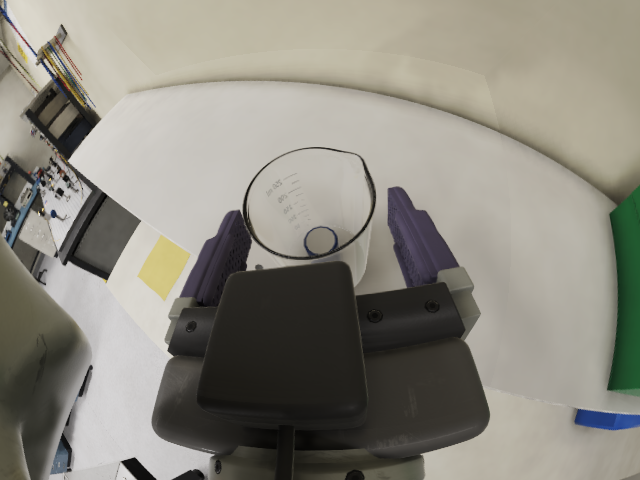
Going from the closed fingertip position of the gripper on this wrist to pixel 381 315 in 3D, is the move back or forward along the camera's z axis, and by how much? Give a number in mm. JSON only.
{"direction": "back", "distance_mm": 91}

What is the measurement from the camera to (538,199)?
0.664ft

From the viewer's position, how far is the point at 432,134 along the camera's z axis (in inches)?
10.19

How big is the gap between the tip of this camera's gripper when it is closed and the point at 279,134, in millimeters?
184

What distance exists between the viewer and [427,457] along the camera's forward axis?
0.400 meters

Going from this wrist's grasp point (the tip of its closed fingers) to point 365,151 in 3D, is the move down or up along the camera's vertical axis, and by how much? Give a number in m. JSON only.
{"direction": "up", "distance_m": 0.083}

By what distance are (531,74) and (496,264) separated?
23.5 centimetres

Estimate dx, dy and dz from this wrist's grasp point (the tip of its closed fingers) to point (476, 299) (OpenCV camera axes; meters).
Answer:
(0.137, 0.067, 0.016)

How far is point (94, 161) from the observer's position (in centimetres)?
38.5

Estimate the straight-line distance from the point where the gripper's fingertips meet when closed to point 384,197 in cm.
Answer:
9.9

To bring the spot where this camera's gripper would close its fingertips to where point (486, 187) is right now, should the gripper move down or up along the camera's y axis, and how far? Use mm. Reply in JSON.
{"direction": "up", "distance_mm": 41}

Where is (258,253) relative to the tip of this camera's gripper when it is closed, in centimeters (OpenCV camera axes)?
(-5.3, 2.8, 6.2)

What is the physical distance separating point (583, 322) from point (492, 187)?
0.616 ft

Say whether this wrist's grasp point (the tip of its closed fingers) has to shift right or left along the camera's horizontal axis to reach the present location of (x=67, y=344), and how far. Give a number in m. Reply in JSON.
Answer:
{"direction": "left", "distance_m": 0.034}

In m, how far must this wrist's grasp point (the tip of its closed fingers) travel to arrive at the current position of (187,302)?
0.095

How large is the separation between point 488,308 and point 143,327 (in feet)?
3.032

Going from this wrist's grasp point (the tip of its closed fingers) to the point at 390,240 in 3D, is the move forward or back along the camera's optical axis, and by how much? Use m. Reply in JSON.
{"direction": "forward", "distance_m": 0.050}

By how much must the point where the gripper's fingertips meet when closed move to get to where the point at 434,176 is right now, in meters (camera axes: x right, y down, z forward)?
(0.124, -0.051, 0.074)

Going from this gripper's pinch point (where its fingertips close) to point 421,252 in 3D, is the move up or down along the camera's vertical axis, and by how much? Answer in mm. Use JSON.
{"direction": "down", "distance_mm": 21}

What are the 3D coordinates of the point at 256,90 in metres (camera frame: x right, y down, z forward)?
(-0.109, -0.257, 0.355)
